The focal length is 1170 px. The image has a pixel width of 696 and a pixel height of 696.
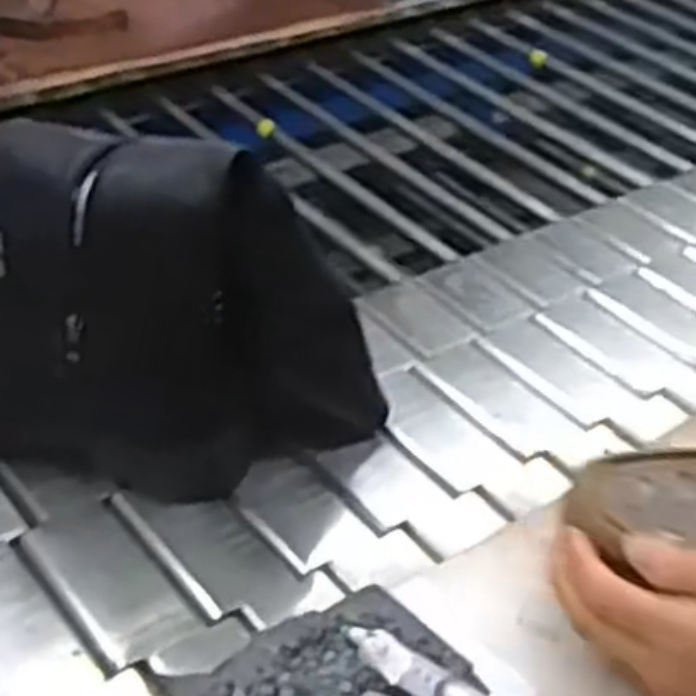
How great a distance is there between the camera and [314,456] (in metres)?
0.804

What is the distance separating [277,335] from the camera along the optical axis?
729 millimetres

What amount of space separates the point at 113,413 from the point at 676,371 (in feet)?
1.439

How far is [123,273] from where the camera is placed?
67.5 centimetres

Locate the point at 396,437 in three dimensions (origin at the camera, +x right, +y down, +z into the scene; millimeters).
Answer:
(35, 64, 826)

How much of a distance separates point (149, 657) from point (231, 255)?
23.3 centimetres

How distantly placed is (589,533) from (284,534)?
0.227 m

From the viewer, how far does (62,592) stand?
68.4cm

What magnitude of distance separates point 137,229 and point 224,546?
20.6cm

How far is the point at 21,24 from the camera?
120.4 cm

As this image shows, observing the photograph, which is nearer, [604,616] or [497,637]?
[604,616]

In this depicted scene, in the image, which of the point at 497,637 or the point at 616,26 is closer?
the point at 497,637

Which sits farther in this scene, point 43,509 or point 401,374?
point 401,374

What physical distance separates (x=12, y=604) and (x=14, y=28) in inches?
28.39

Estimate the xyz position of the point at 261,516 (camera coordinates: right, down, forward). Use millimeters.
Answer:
(-56, 109, 750)

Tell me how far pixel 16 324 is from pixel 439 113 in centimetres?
79.3

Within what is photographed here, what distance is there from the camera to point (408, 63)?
55.47 inches

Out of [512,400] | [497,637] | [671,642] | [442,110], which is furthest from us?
[442,110]

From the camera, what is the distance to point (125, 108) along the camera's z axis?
1.209 m

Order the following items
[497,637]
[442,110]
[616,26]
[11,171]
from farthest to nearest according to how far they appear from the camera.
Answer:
[616,26], [442,110], [11,171], [497,637]

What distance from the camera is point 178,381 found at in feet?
2.377

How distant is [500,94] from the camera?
56.91 inches

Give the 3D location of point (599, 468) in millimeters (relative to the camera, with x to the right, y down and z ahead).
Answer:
(135, 65, 623)
